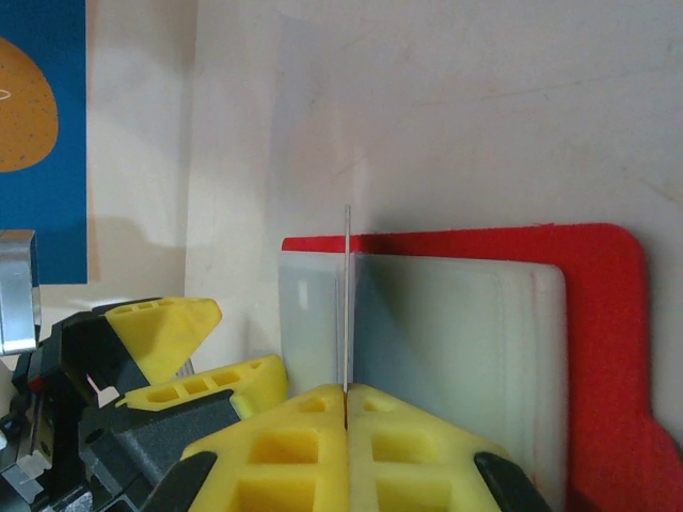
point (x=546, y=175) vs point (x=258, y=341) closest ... point (x=546, y=175)
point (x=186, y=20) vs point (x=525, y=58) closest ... point (x=525, y=58)
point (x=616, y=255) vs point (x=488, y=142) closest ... point (x=616, y=255)
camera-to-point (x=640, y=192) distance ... 6.4 cm
